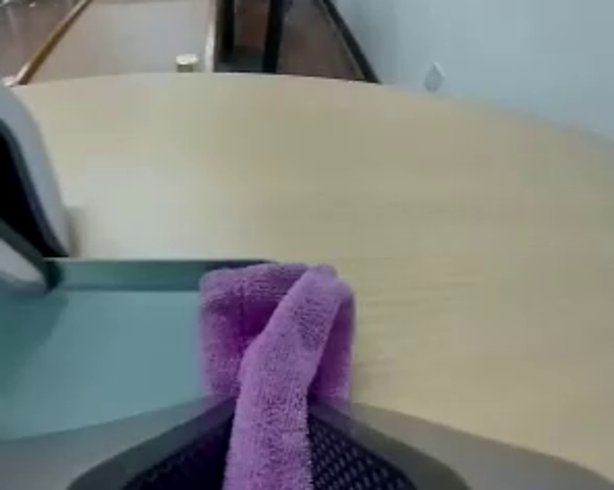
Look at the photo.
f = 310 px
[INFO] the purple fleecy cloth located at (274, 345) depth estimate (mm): 100
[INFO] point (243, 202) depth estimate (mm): 184
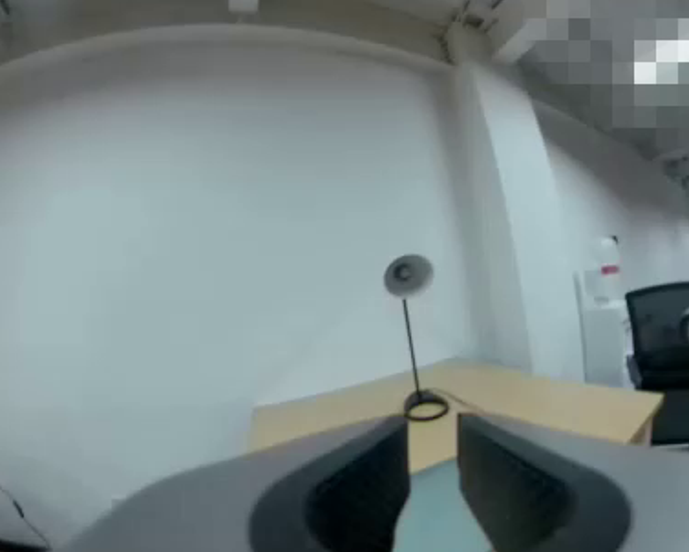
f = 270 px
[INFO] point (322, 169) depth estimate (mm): 1169
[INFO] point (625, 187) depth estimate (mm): 1915
